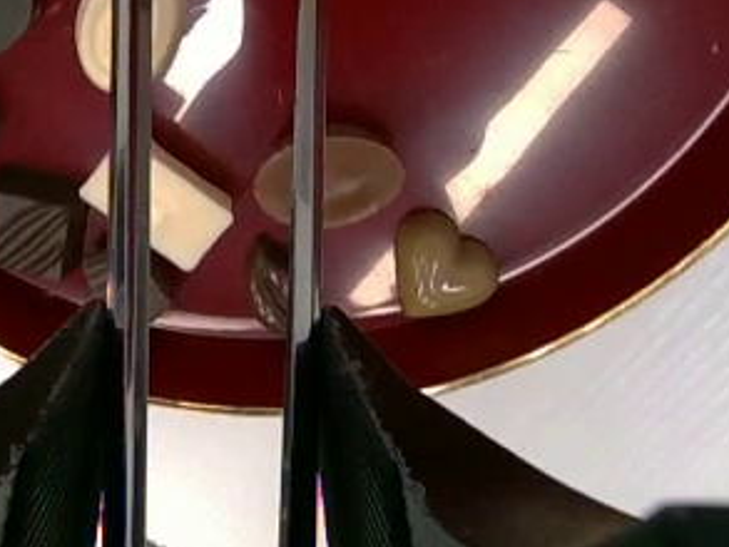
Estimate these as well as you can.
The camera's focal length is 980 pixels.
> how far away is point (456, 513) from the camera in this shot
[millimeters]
75mm
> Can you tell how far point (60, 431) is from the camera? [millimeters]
95mm
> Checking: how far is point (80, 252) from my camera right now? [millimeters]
261mm
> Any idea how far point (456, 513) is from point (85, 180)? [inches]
8in
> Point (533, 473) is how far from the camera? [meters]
0.09m
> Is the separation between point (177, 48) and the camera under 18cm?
Nope
